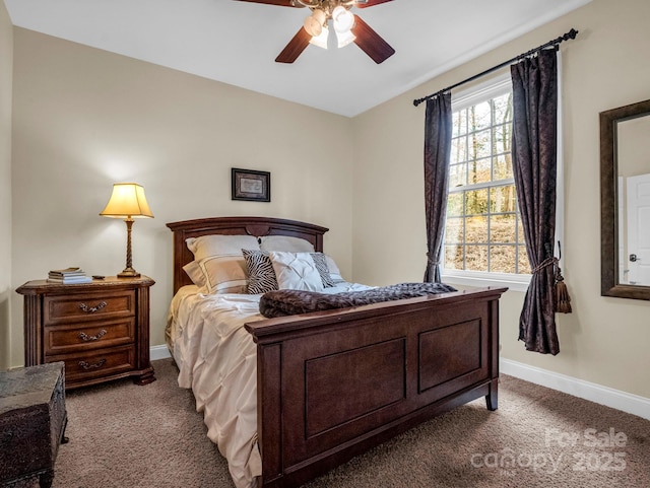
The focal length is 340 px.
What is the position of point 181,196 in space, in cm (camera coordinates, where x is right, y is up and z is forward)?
(-135, 45, 321)

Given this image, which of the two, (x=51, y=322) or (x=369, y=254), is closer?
(x=51, y=322)

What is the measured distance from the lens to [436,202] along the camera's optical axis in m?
3.17

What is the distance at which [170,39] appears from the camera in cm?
270

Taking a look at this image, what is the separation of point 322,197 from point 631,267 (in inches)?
113

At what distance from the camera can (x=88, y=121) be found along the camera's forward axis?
279 cm

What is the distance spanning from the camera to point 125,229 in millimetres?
2939

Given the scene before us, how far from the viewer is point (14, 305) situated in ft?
8.38

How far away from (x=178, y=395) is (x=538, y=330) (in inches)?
101

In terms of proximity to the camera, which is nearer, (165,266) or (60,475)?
(60,475)

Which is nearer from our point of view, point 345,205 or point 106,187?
point 106,187

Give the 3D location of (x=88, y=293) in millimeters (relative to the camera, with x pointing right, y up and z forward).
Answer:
(-1622, -342, 2340)

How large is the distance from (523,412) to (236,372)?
5.92 ft

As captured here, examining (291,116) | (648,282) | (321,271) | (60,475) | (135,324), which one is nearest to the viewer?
(60,475)

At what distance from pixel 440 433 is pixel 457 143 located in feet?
8.25

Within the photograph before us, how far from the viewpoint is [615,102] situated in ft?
7.16

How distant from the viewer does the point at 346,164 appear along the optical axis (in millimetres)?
4328

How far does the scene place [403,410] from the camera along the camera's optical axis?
1707 mm

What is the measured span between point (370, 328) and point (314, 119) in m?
3.12

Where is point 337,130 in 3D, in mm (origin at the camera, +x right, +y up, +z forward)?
(159, 1421, 4254)

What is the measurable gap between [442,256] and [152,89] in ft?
10.1

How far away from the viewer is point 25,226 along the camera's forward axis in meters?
2.56

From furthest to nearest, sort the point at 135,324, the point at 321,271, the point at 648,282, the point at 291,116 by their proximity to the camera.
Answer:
the point at 291,116 > the point at 321,271 > the point at 135,324 > the point at 648,282
